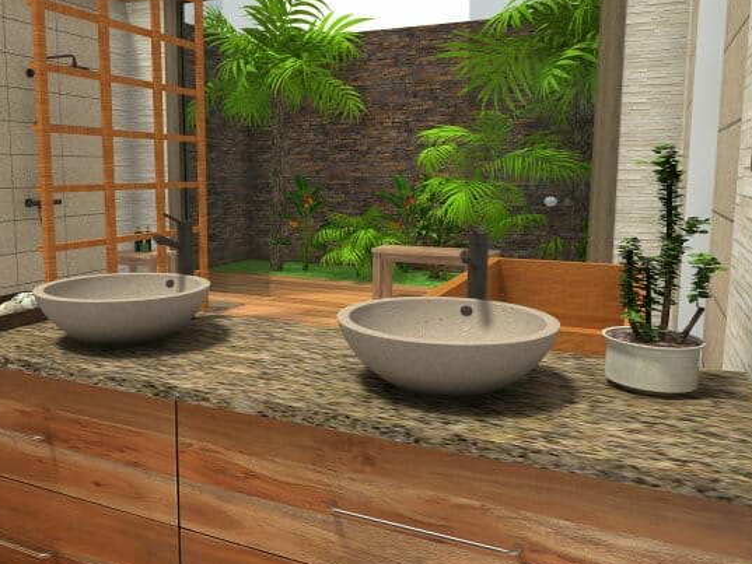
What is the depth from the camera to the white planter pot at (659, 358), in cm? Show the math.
Edge pixels: (604, 354), (701, 367)
Actual size across the line of sight ≈ 17.2 cm
Apparent size = √((701 - 604)² + (367 - 354)²) = 98 px
Focal length ≈ 680 px
Depth = focal length · actual size / apparent size = 680 · 17.2 / 98 = 119.3 cm
